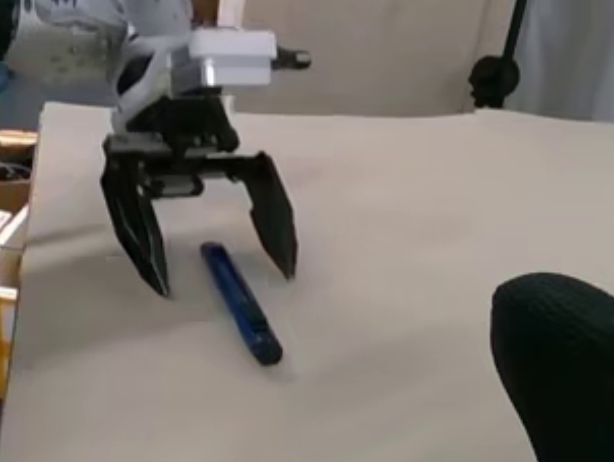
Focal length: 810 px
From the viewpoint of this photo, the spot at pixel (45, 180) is 21.7 inches away.
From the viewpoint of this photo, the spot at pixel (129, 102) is 17.1 inches away.
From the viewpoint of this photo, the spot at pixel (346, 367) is 15.0 inches away.
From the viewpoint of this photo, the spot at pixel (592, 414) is 3.3 inches away.
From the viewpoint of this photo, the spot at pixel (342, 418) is 13.7 inches away.
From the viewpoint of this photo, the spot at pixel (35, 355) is 14.1 inches away.
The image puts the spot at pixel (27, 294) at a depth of 16.0 inches.
